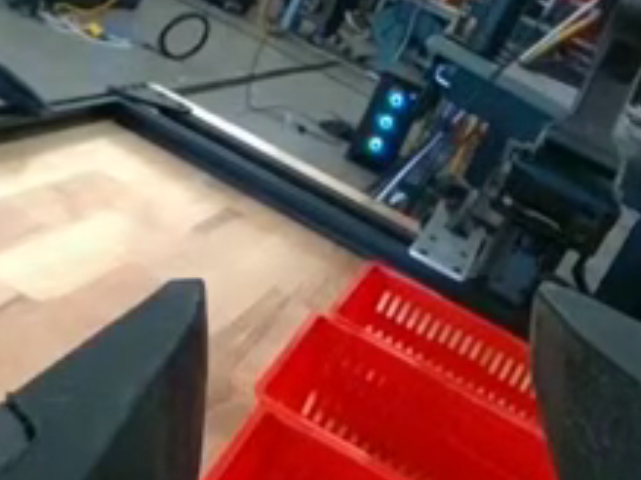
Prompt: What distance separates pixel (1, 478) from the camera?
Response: 0.064 m

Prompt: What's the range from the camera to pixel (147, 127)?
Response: 0.722 m

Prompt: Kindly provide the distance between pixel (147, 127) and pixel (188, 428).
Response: 0.647 m

